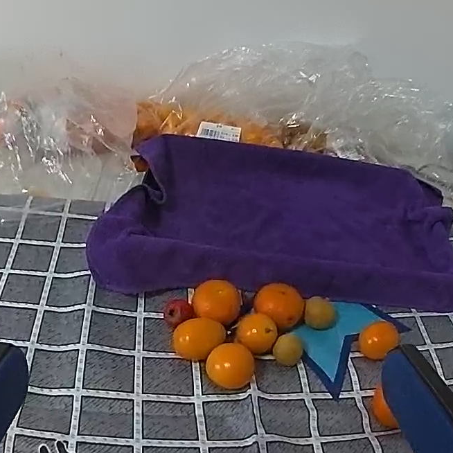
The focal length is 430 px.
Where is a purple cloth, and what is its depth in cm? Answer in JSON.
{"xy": [245, 215], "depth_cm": 45.2}
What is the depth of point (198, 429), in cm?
26.2
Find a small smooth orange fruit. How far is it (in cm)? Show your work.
Position in the image: (195, 336)
Opposite edges: (178, 354), (214, 320)
Size in the image = √((214 - 178)² + (354 - 320)²) = 50 px
Actual size ≈ 3.6 cm
Depth = focal length · actual size / size in the image = 430 · 3.6 / 50 = 31.0 cm
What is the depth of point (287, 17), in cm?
56.0
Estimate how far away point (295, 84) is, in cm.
57.7
